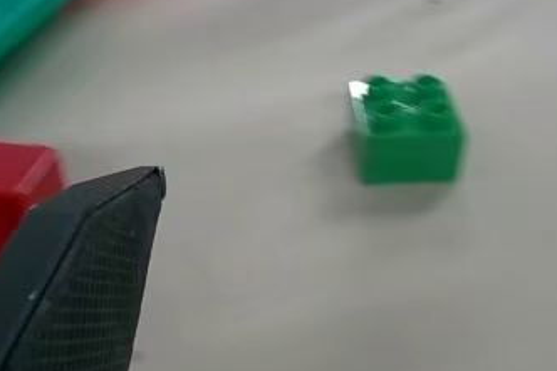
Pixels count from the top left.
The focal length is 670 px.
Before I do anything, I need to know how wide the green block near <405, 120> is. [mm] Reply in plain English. Probably around 34 millimeters.
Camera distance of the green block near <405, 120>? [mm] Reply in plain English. Somewhere near 208 millimeters.
